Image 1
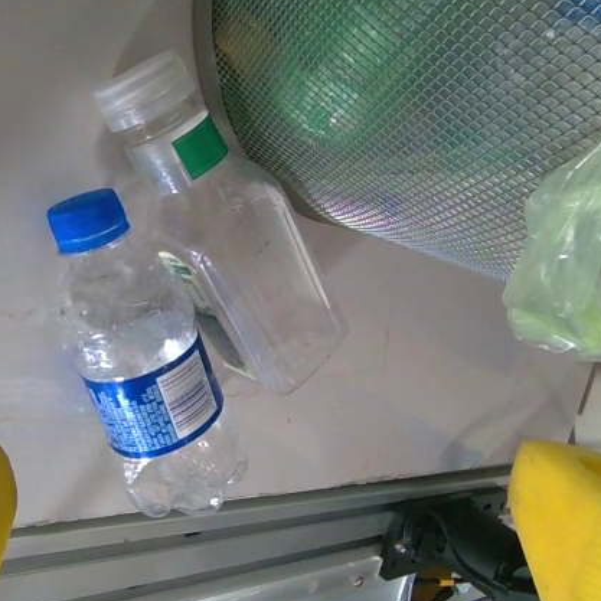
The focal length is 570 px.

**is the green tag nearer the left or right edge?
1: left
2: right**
1

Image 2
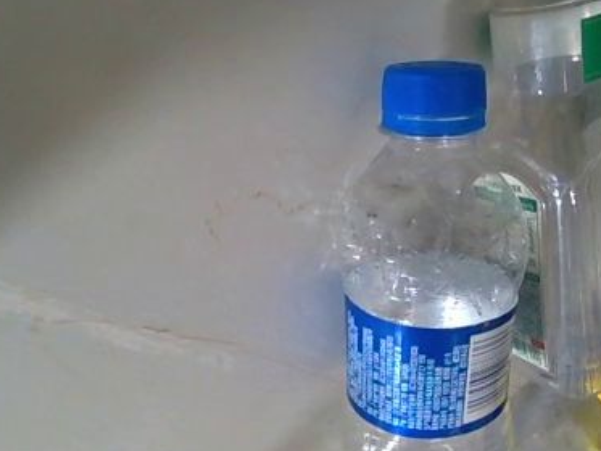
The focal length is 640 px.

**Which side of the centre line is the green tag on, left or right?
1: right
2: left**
1

